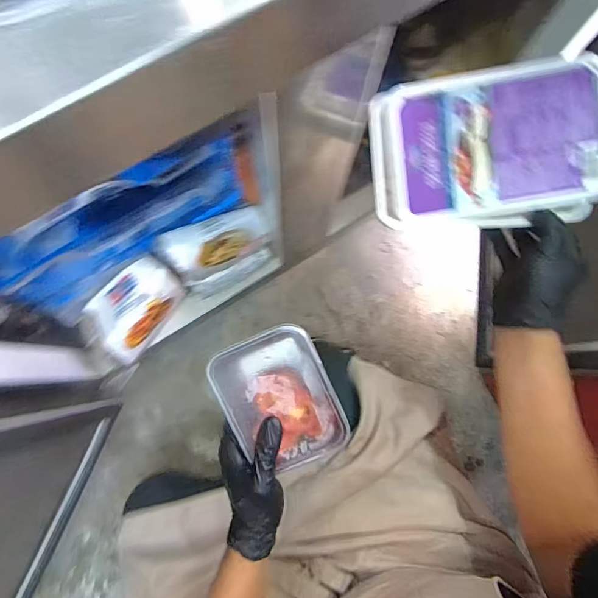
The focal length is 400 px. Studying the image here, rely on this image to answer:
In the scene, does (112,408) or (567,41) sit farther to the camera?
(112,408)

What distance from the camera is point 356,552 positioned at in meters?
0.52

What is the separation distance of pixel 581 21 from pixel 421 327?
2.018ft

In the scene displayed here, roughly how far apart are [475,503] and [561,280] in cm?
34.2

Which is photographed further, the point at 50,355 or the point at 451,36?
the point at 451,36

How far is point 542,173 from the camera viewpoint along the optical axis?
44.2cm

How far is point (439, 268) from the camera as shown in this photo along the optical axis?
952mm

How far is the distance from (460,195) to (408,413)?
296mm

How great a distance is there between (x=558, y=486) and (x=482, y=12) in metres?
0.70

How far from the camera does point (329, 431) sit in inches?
15.40

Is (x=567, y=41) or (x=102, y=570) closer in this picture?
(x=567, y=41)

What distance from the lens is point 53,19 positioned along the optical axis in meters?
0.15

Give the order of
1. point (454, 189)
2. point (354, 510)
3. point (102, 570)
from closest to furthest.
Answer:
point (454, 189) → point (354, 510) → point (102, 570)

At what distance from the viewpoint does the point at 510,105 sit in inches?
17.26

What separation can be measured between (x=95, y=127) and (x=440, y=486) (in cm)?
60.9

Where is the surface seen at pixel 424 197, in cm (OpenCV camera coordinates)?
(14.2, -11.5, 45.3)

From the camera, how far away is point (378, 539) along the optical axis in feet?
1.69

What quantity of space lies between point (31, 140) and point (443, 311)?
2.771 ft

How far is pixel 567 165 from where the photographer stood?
43.5 cm

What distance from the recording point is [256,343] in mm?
382

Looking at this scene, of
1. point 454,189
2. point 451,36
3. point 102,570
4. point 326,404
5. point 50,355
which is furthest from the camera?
point 102,570

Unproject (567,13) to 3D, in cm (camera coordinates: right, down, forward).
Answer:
(36.7, -39.1, 54.9)

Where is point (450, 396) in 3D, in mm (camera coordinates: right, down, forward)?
(358, 231, 945)
